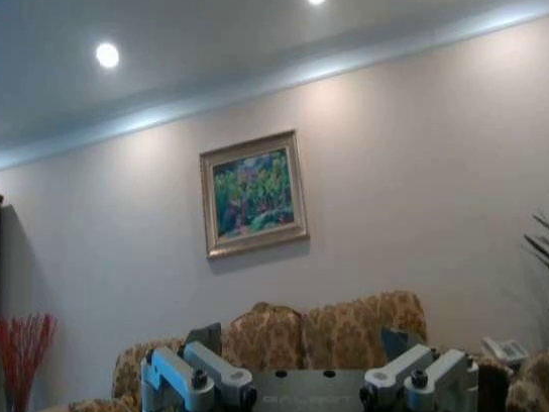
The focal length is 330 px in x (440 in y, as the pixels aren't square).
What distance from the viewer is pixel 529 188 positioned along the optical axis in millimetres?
2266

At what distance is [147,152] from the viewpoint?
9.115 feet

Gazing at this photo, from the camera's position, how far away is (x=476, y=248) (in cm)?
224.1

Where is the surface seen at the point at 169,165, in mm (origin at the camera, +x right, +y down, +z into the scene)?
(-868, -250, 2723)

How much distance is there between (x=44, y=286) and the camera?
8.769ft

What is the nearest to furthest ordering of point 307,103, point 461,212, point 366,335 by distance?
point 366,335 < point 461,212 < point 307,103

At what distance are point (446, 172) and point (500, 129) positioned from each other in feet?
1.506

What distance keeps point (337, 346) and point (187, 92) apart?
6.348 ft

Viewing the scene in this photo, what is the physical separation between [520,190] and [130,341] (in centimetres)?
294.9

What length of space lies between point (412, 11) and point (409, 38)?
149 millimetres

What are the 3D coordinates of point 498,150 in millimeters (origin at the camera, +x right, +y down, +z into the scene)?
(1617, -298, 2349)

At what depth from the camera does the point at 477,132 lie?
2.400m

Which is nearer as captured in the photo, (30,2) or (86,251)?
(30,2)

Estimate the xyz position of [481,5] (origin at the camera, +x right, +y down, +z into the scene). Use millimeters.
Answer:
(1607, -1164, 2554)

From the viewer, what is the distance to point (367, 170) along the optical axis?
2471mm

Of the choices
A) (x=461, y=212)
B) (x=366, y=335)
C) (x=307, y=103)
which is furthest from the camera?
(x=307, y=103)

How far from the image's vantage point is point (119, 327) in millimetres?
2495

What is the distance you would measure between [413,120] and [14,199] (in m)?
3.383

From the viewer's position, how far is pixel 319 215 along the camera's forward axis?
8.073 feet

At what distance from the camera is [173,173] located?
2.703 meters

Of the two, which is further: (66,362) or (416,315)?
(66,362)

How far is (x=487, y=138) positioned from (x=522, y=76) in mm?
462

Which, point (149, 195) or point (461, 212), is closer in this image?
point (461, 212)
